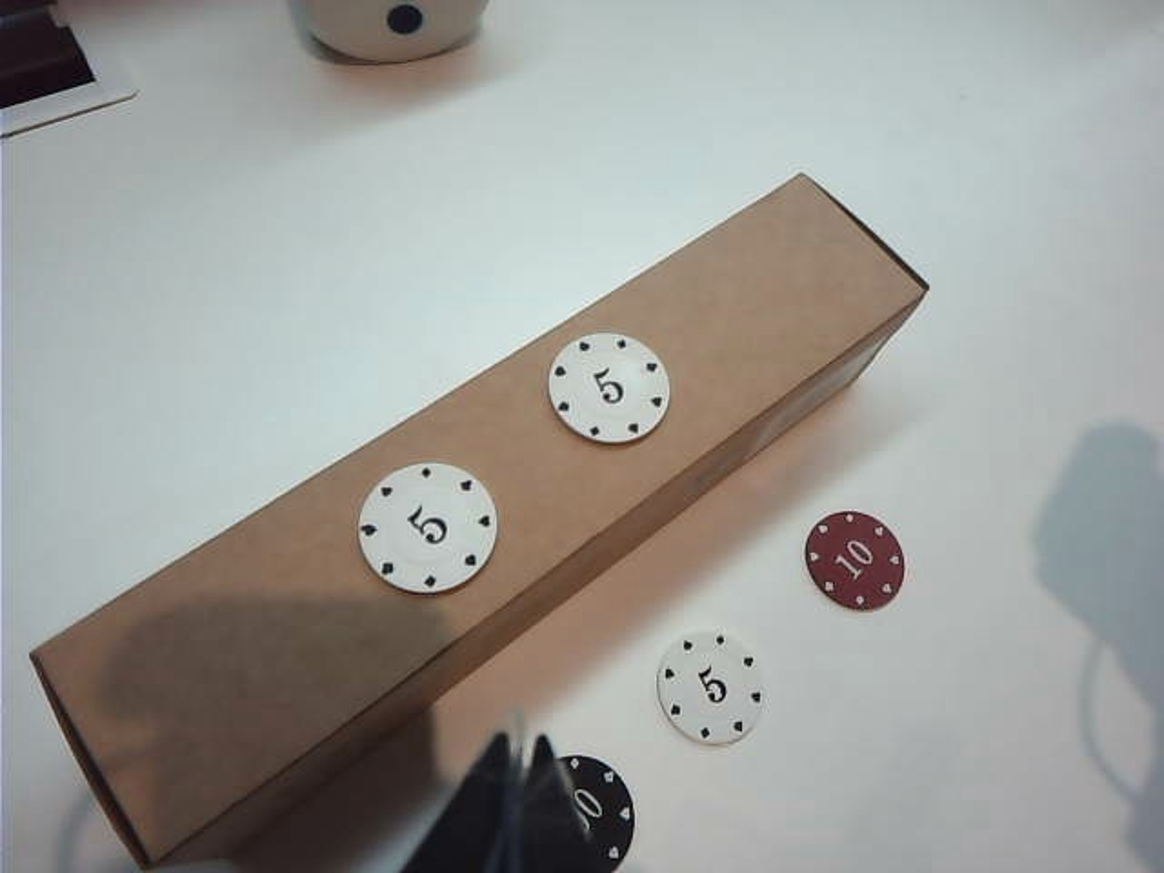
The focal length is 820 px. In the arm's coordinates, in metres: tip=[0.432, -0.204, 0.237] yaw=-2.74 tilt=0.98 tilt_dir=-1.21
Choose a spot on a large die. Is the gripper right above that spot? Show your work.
Large die: at (361, 28)
Spot straight below the gripper: (523, 830)
Error right in the picture ≈ -0.091 m
Error up in the picture ≈ 0.317 m
Picture right, in the arm's axes = (cos(yaw), sin(yaw)) = (cos(-2.74), sin(-2.74)) = (-0.920, -0.391)
Picture up, in the arm's axes = (-sin(yaw), cos(yaw)) = (0.391, -0.920)
Move = error right × picture right + error up × picture up = -0.091 × (-0.920, -0.391) + 0.317 × (0.391, -0.920) = (0.208, -0.256) m
Goal = tip + move = (0.432, -0.204) + (0.208, -0.256) = (0.640, -0.460) m
Length of the move = √(0.208² + (-0.256)²) = 0.330 m
Lined up (within 0.02 m)? 0.330 ≥ 0.02, so no
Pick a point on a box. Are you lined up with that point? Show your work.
Box: at (240, 673)
Spot straight below the gripper: (523, 830)
Error right in the picture ≈ -0.075 m
Error up in the picture ≈ 0.032 m
Picture right, in the arm's axes = (cos(yaw), sin(yaw)) = (cos(-2.74), sin(-2.74)) = (-0.920, -0.391)
Picture up, in the arm's axes = (-sin(yaw), cos(yaw)) = (0.391, -0.920)
Move = error right × picture right + error up × picture up = -0.075 × (-0.920, -0.391) + 0.032 × (0.391, -0.920) = (0.082, 0.000) m
Goal = tip + move = (0.432, -0.204) + (0.082, 0.000) = (0.514, -0.204) m
Length of the move = √(0.082² + 0.000²) = 0.082 m
Lined up (within 0.02 m)? 0.082 ≥ 0.02, so no
